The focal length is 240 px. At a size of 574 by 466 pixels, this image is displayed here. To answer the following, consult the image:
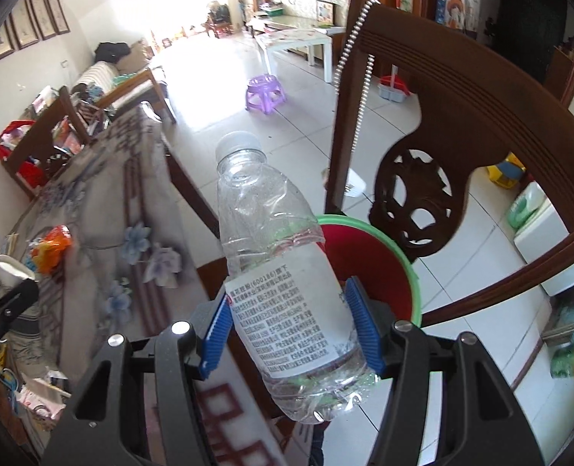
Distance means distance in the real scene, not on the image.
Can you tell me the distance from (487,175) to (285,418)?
5.448 ft

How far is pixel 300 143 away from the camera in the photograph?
1.35 meters

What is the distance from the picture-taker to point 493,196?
1.00 m

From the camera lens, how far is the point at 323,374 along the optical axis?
9.0 cm

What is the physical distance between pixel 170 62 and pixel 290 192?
4.47 metres

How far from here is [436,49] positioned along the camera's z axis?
0.16m

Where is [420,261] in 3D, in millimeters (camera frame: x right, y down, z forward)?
(598, 133, 930)

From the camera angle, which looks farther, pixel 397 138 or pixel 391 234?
pixel 397 138

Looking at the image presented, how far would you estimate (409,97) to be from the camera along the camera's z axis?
149.6cm

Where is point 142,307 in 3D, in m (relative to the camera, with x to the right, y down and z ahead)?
(-0.171, 0.090, 0.229)

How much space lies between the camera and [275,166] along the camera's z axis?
4.229 feet

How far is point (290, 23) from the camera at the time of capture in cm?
191.6

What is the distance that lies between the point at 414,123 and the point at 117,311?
180.4cm

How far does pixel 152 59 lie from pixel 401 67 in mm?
3452

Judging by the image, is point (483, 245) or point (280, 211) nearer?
point (280, 211)

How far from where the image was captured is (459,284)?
0.84m

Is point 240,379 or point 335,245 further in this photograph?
point 335,245
